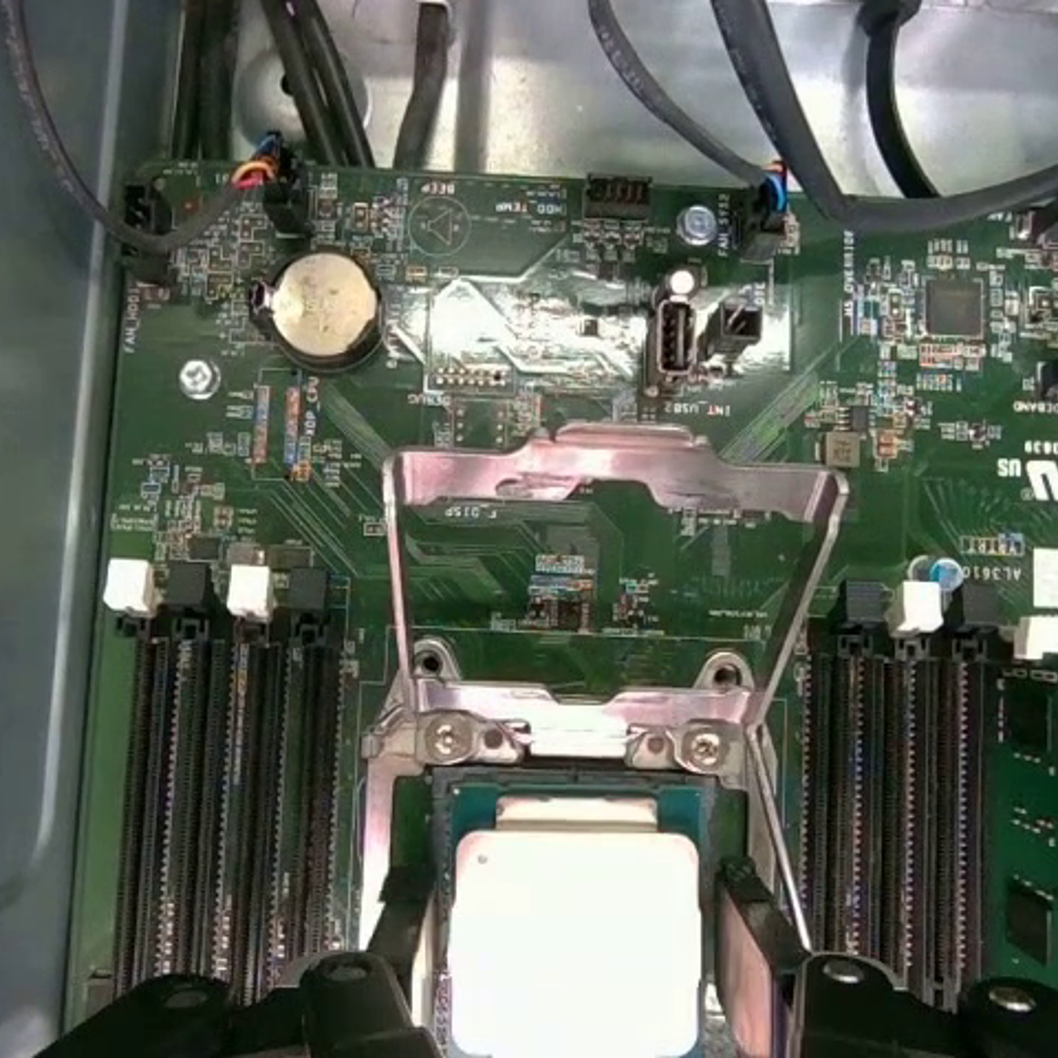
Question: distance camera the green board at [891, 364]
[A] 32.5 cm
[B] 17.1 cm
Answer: [B] 17.1 cm

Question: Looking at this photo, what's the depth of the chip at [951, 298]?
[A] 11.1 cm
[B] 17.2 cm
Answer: [B] 17.2 cm

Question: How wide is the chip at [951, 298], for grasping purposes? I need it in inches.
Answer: 0.5 in.

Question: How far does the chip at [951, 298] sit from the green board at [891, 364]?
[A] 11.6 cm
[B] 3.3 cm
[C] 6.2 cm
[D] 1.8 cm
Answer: [D] 1.8 cm

